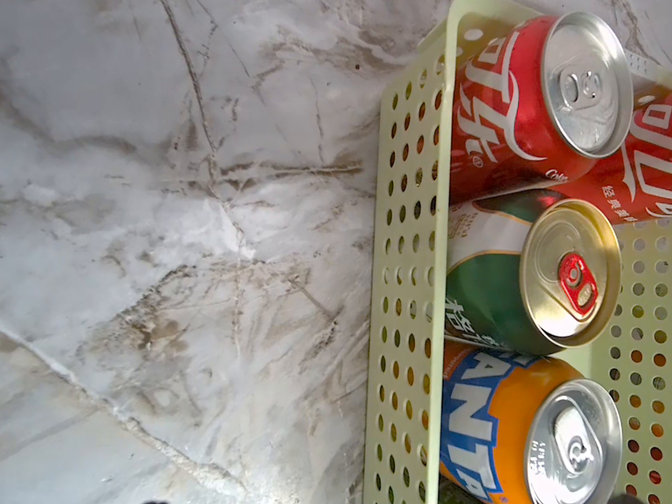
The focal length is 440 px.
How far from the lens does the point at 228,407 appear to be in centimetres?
22.7

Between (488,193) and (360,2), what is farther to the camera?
(360,2)

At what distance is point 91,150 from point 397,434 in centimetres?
18.2

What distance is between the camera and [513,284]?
0.15 m

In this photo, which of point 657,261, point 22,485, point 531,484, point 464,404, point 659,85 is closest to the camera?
point 531,484

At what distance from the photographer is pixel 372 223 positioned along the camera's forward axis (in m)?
0.26

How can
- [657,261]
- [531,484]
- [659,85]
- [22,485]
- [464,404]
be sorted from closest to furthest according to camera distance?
1. [531,484]
2. [464,404]
3. [22,485]
4. [659,85]
5. [657,261]

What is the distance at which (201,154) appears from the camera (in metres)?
0.23

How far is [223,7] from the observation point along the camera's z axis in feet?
0.76

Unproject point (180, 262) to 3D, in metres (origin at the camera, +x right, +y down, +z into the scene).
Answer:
(-0.072, 0.005, 0.221)

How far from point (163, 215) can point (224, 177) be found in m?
0.03

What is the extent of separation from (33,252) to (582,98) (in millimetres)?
231

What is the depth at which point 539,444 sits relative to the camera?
15.2 centimetres

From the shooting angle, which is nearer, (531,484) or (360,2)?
(531,484)

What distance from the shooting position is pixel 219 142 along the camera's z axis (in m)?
0.23

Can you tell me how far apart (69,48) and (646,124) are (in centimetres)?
27.8

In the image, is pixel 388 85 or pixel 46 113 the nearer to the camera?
pixel 46 113

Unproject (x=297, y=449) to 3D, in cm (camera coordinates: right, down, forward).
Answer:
(-1.9, 9.9, 23.8)

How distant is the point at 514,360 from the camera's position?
0.17 meters

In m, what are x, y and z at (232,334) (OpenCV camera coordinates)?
(-0.050, 0.039, 0.228)

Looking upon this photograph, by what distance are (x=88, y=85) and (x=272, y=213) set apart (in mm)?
93

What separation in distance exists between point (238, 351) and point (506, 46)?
0.585 ft

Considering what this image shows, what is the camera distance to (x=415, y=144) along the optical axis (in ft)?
0.68
